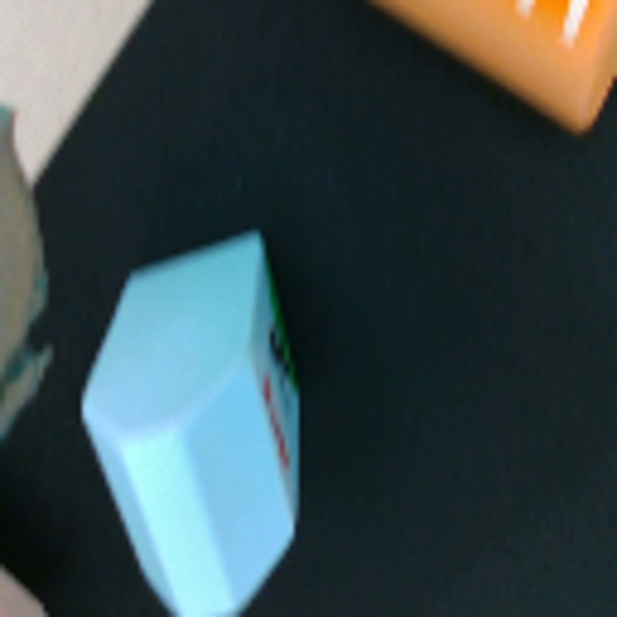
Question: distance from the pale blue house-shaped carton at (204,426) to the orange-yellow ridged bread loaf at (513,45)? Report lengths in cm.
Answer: Around 10.8 centimeters

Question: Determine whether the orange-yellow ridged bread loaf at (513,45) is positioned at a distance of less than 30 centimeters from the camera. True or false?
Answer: True

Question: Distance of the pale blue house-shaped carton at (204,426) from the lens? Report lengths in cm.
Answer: Around 14.2 centimeters

